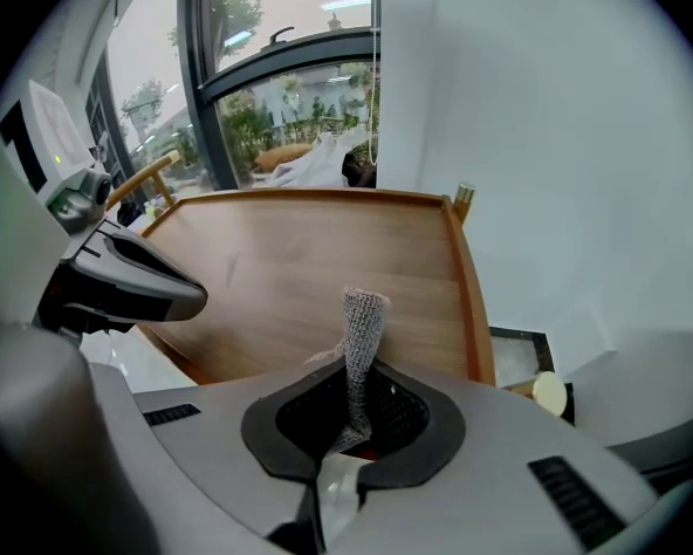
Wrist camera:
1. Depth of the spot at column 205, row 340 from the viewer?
The camera is 0.136 m from the spot at column 205, row 340.
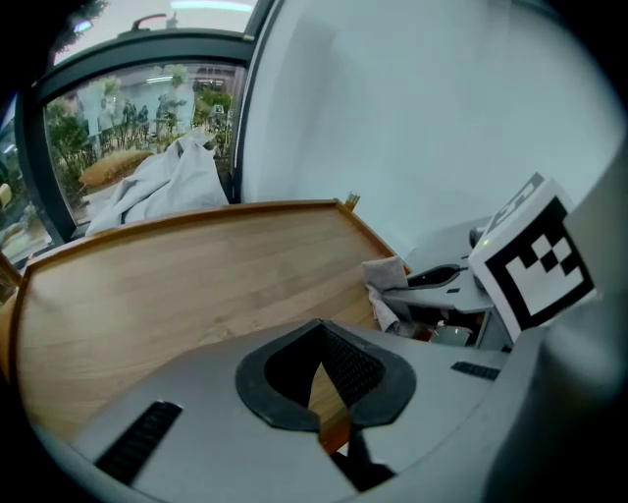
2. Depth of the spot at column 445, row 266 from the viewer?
The camera is 0.131 m from the spot at column 445, row 266.
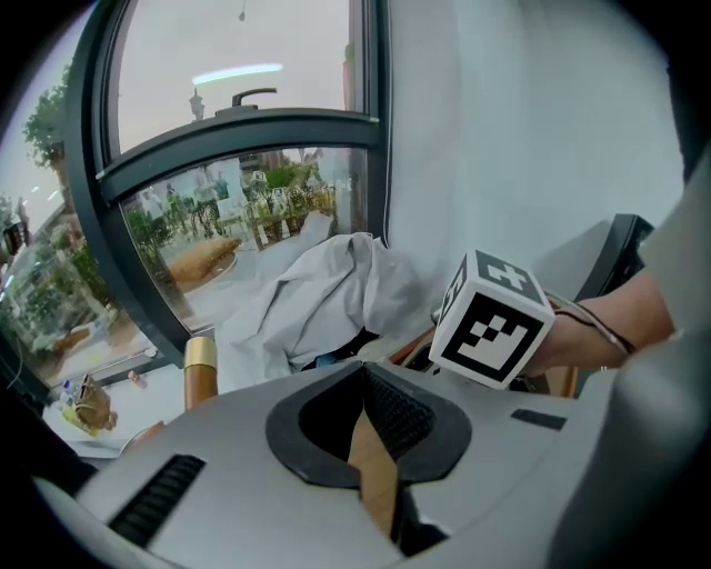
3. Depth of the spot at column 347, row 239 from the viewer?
The camera is 0.480 m from the spot at column 347, row 239.
